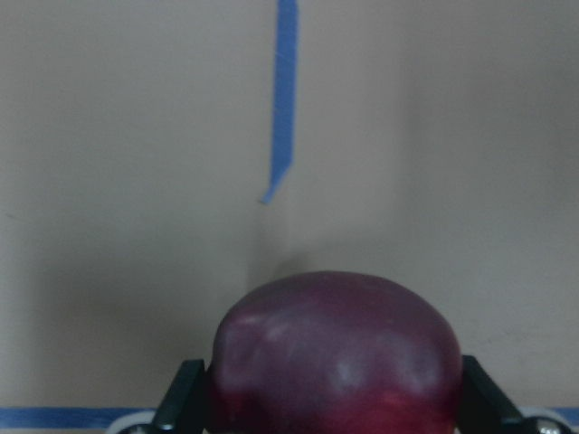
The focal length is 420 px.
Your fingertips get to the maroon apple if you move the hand 2 mm left, 18 mm up and 25 mm back.
